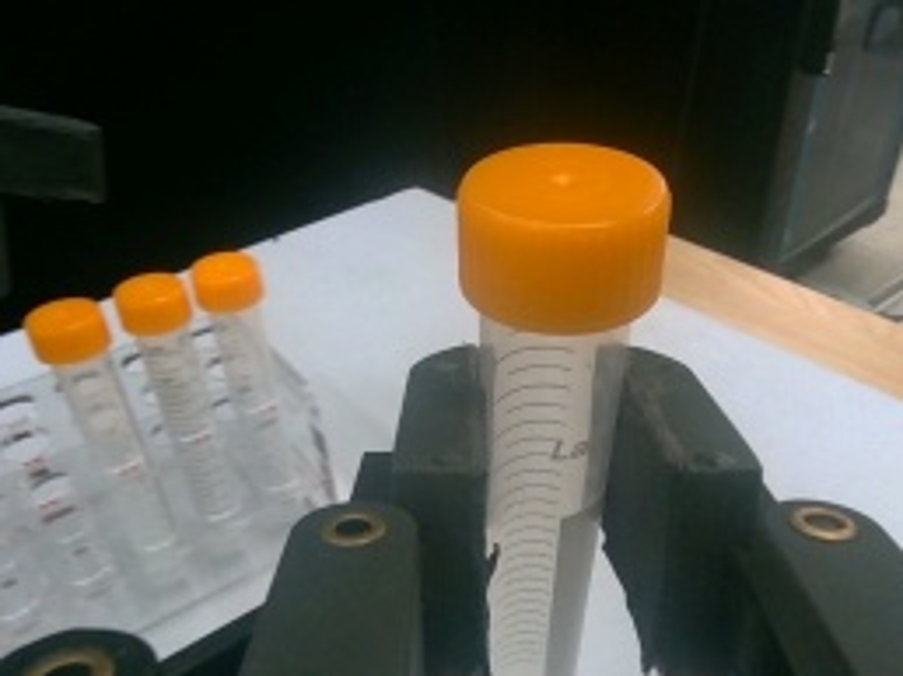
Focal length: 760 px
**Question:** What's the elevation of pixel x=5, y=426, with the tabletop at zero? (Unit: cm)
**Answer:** 6.9

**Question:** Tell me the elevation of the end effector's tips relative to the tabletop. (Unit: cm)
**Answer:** 15.2

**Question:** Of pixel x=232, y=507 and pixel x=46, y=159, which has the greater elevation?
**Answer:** pixel x=46, y=159

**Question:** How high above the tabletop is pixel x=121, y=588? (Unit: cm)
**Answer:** 2.2

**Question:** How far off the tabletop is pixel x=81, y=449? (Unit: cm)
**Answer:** 6.8

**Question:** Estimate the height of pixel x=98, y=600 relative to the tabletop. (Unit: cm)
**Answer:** 2.2

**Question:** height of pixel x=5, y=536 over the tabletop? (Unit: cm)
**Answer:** 6.3

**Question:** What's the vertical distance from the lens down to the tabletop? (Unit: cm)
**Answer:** 22.8

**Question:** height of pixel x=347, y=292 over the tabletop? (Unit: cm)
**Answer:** 0.0

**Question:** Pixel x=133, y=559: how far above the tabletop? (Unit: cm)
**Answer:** 3.1

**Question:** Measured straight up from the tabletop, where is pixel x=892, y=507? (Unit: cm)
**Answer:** 0.0

